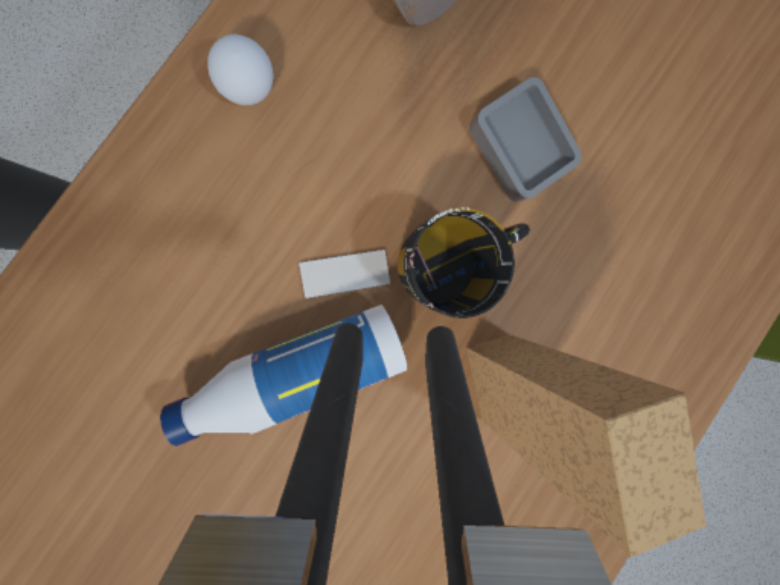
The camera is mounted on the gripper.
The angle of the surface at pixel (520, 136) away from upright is 90 deg.
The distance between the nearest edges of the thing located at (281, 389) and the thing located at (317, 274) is 2.0cm.
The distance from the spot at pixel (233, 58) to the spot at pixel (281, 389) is 21.8cm.
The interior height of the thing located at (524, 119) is 1.3cm.
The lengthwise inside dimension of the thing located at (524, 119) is 7.1cm.
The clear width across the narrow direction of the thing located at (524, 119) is 5.5cm.
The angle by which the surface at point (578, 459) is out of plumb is 0 deg.
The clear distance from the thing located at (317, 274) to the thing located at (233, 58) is 11.9cm.
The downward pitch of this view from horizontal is 79 deg.
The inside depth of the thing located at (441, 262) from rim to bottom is 5.9cm.
